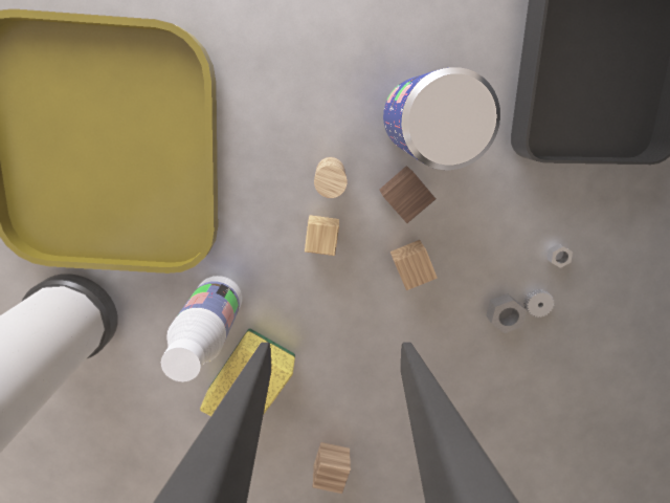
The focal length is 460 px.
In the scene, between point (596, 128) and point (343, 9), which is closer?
point (343, 9)

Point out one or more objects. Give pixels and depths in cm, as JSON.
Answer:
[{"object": "bottle", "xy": [201, 328], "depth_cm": 37.3}, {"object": "can", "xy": [443, 117], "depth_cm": 30.2}, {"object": "block", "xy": [407, 194], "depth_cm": 40.7}, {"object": "tray", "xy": [106, 143], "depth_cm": 42.1}, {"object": "cube", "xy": [321, 235], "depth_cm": 42.3}, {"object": "cylinder", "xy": [330, 177], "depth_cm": 37.9}]

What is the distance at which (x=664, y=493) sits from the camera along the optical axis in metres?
0.557

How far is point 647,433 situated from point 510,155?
1.216 feet

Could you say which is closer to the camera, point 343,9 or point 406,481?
point 343,9

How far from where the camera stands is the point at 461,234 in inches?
17.88

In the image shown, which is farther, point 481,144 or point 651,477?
point 651,477

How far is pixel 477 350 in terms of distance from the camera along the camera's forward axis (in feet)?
1.623

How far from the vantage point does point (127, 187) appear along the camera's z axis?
0.434m

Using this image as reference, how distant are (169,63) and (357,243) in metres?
0.235

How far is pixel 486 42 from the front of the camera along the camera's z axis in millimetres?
401

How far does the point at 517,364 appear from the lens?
50.0 centimetres

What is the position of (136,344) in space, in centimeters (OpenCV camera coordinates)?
(-21.1, 9.9, 48.9)

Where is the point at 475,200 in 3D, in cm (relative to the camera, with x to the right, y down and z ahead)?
(13.6, -4.9, 44.4)

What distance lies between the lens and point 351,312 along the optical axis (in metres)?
0.480

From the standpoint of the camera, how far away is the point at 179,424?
521mm

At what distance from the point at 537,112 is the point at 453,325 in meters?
0.222

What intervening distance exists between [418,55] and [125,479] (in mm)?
564
